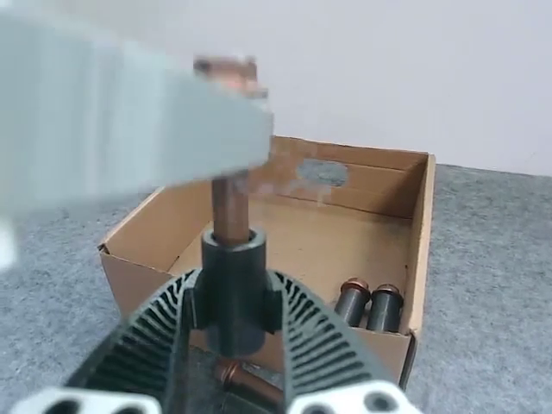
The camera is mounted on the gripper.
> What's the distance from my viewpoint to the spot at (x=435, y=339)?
Around 0.24 m.
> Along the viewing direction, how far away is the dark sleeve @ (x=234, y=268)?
Looks like 0.11 m.
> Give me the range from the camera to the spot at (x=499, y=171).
I'd say 0.42 m.
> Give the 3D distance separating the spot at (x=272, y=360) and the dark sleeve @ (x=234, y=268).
Roughly 0.14 m in a straight line.
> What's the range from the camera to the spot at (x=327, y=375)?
Its depth is about 0.08 m.
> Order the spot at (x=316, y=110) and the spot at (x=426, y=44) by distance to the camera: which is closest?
That would be the spot at (x=426, y=44).
